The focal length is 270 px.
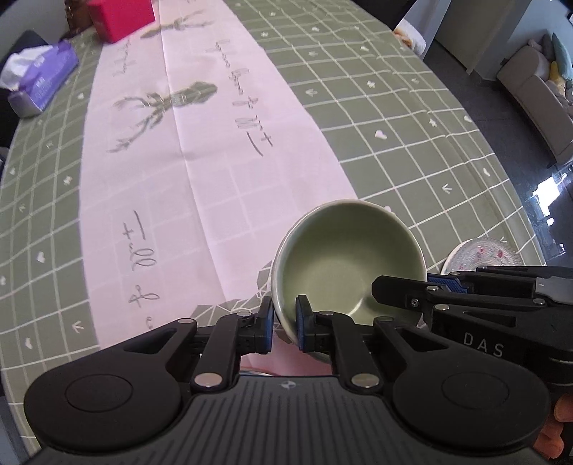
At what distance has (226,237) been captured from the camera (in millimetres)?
248

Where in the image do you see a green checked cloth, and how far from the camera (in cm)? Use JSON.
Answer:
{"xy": [375, 117], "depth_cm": 31.4}

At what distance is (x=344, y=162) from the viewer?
28.5 centimetres

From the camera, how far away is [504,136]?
4.612ft

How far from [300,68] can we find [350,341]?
0.39m

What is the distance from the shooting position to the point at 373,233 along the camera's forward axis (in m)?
0.17

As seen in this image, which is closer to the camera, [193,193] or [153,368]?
[153,368]

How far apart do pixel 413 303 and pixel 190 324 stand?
12.3cm

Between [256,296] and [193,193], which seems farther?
[193,193]

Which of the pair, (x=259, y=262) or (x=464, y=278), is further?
(x=259, y=262)

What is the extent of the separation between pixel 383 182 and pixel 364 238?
133 mm

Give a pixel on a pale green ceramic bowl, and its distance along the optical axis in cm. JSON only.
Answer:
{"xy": [343, 260], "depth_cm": 18.3}

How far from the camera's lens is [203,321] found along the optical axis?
0.723 ft

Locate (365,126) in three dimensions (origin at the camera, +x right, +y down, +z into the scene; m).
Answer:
(0.098, -0.143, 0.307)

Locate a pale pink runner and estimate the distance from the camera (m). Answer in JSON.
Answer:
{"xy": [200, 143], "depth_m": 0.281}

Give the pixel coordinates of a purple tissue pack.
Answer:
(39, 82)

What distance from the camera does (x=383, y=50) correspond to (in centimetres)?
38.0

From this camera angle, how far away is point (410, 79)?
0.36 m

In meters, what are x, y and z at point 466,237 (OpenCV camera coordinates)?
(0.213, -0.003, 0.266)

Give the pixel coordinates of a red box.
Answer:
(121,16)

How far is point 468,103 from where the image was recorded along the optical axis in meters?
1.48

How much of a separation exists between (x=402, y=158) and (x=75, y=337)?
42.5 centimetres
